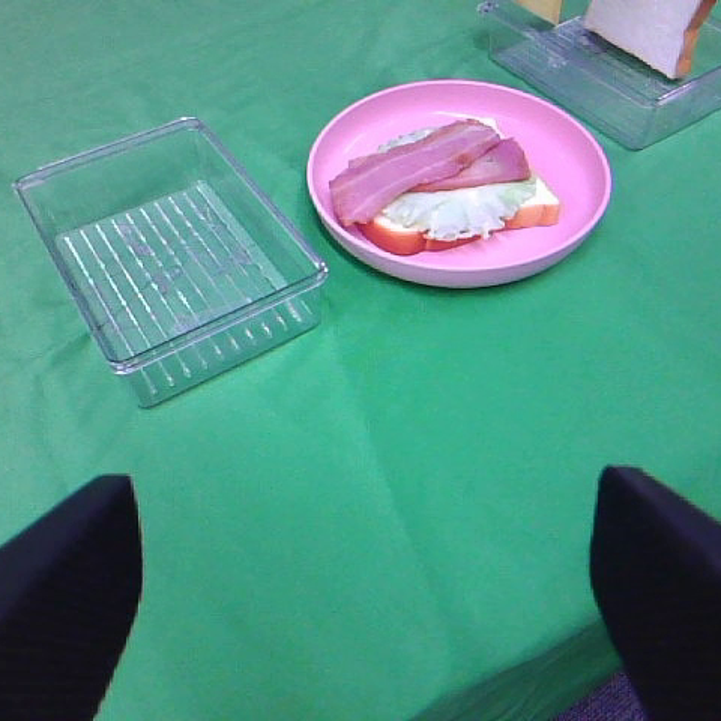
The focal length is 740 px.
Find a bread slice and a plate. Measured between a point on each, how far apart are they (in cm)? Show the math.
Bread slice: pixel (655, 30), depth ≈ 62.8 cm
Plate: pixel (562, 149), depth ≈ 55.1 cm
Offset in the image plane ≈ 15.3 cm
Depth offset = 62.8 − 55.1 = 7.7 cm
Distance = √(offset in the image plane² + depth offset²) = √(15.3² + 7.7²) = 17.1 cm
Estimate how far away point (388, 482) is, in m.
0.395
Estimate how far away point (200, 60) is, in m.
0.676
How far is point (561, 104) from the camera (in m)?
0.617
